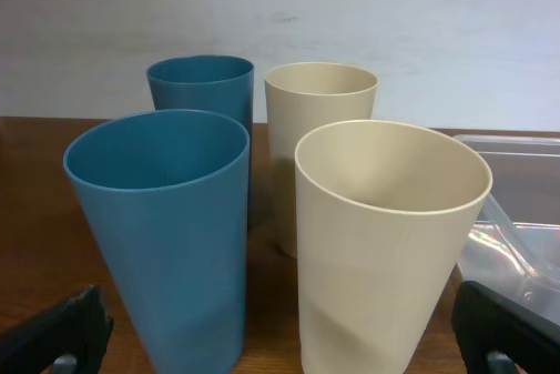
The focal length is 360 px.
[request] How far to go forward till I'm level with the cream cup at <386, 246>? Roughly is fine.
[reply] About 4cm
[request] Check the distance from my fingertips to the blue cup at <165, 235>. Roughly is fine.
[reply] About 8cm
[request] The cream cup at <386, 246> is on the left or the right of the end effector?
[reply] Right
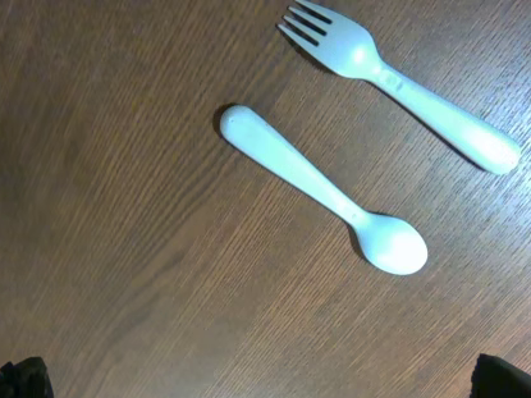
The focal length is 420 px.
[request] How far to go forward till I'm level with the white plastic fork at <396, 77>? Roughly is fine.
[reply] About 17cm
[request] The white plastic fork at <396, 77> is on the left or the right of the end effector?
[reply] Right
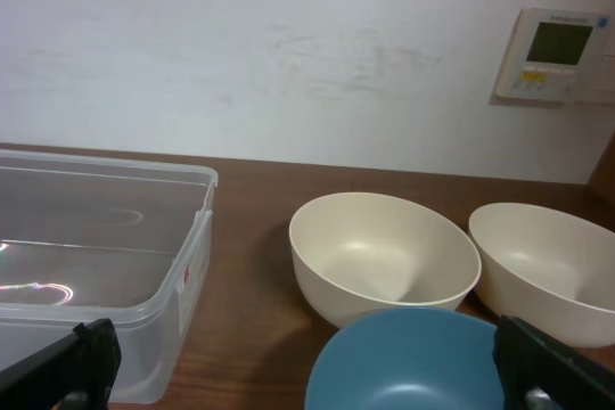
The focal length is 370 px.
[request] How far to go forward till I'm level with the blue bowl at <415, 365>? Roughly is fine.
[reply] About 12cm
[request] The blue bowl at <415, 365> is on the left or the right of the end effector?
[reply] Right
